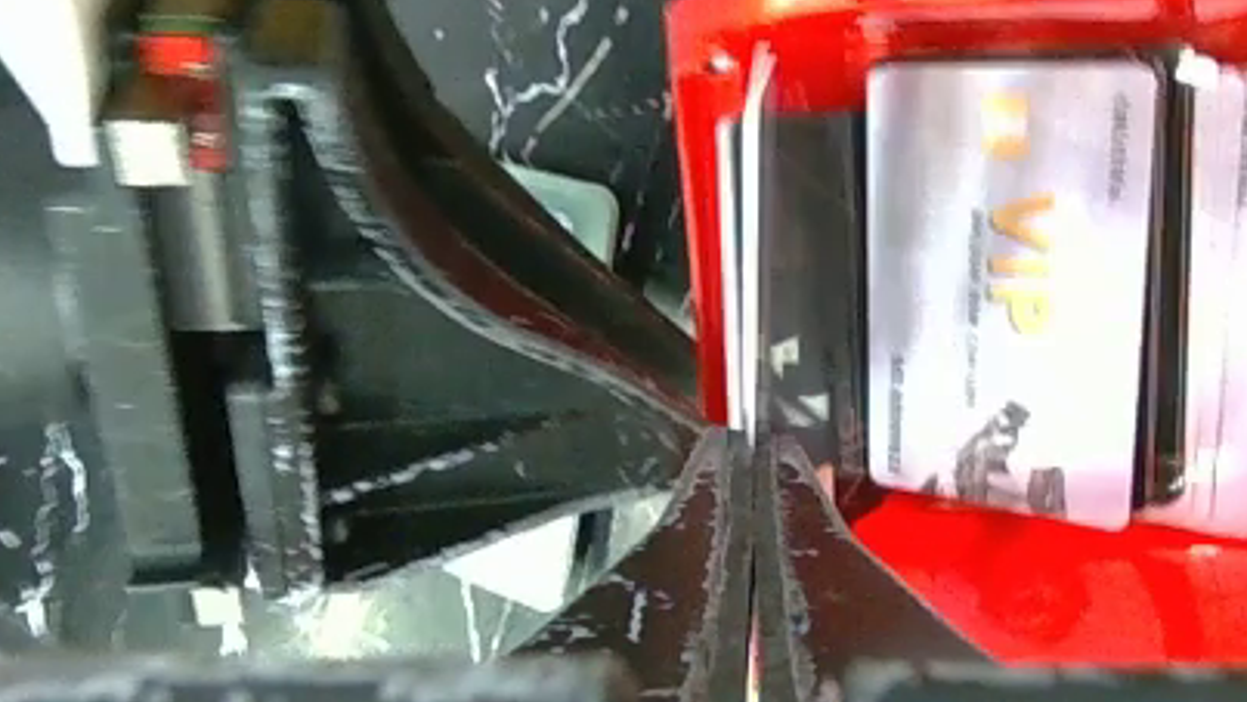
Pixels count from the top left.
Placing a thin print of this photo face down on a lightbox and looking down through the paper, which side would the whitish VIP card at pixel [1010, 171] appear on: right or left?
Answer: left
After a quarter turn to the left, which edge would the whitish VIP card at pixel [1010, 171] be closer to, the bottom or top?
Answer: top
